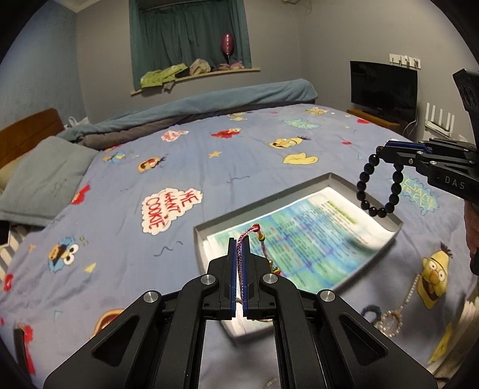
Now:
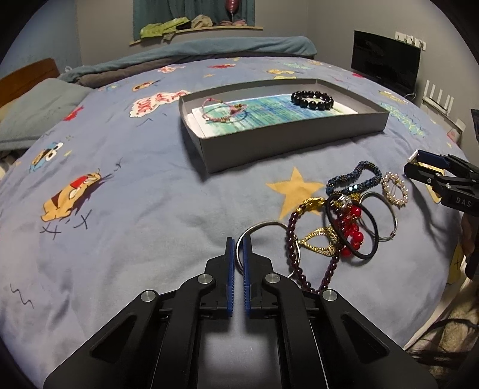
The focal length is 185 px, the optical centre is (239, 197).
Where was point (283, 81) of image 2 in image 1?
[298, 187]
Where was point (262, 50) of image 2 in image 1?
[263, 102]
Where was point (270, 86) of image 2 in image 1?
[284, 197]
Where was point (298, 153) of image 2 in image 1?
hidden
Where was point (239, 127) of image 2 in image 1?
hidden
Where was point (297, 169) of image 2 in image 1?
hidden
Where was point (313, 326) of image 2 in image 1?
on the gripper
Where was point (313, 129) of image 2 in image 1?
hidden
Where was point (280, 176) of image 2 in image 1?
hidden
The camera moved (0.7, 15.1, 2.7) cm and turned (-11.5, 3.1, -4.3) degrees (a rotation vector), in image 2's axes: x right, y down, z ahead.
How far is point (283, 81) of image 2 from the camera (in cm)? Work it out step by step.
In image 1: (298, 187)
Lens distortion: too large to triangulate
Depth by eye ≈ 30.7 cm
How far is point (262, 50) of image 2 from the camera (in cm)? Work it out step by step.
In image 1: (263, 102)
Lens distortion: too large to triangulate
Depth by eye ≈ 92.3 cm
